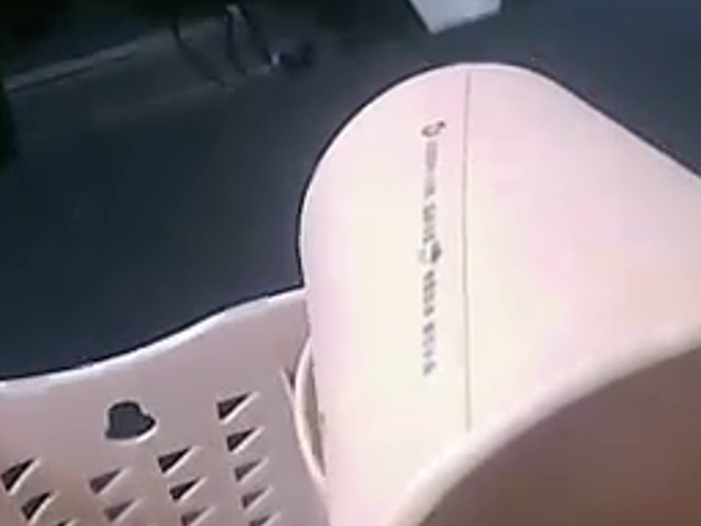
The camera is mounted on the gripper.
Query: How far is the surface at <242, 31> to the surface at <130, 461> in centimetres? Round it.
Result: 114 centimetres
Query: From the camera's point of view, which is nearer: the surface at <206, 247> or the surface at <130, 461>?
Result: the surface at <130, 461>
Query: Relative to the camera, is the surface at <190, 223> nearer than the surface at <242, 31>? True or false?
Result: true
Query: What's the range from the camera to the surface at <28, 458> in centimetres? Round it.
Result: 28 centimetres
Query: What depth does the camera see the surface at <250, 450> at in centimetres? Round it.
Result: 31 centimetres
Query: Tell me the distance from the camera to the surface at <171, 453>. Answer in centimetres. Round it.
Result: 30 centimetres
